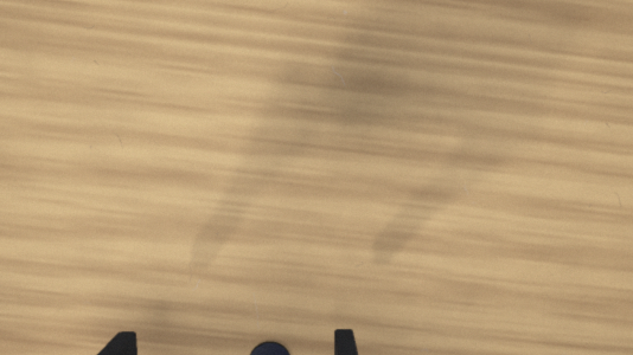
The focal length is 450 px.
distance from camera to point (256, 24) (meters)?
0.184 meters

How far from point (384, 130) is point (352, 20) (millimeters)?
46 millimeters

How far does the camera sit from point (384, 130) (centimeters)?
19.0 centimeters

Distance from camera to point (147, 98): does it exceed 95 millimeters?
yes

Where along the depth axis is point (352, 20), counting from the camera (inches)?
7.3 inches

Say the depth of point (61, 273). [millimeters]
193 millimeters

